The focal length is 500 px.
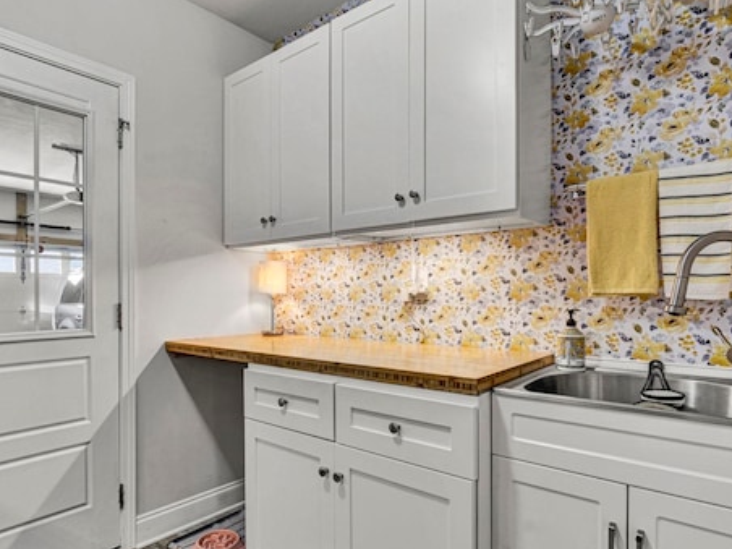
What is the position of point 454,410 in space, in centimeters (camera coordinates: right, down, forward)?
(25, 39, 140)

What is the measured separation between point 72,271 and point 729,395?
2.40 metres

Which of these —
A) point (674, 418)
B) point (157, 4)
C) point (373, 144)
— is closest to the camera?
point (674, 418)

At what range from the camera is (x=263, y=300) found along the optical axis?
9.45 feet

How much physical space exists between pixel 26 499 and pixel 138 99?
177 cm

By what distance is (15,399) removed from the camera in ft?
6.15

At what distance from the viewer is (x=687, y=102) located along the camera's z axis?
1690mm

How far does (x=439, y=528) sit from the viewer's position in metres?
1.42

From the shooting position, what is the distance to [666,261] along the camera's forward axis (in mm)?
1648

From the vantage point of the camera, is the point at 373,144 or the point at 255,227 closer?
the point at 373,144

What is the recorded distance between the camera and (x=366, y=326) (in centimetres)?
249

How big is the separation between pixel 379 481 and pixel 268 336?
1.30m

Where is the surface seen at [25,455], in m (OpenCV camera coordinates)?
(-1.34, 0.71, 1.89)

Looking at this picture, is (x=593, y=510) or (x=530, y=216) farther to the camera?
(x=530, y=216)

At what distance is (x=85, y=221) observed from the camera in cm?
209

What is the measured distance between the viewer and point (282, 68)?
235 centimetres

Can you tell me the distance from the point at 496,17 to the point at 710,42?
685 millimetres

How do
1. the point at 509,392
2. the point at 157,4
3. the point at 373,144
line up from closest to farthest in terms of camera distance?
the point at 509,392 < the point at 373,144 < the point at 157,4

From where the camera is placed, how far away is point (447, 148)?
1.80 meters

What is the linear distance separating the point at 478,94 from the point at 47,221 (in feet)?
5.71

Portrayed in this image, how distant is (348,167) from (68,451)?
1.67 m

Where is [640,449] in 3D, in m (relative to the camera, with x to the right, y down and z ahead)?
(0.67, 0.43, 1.21)
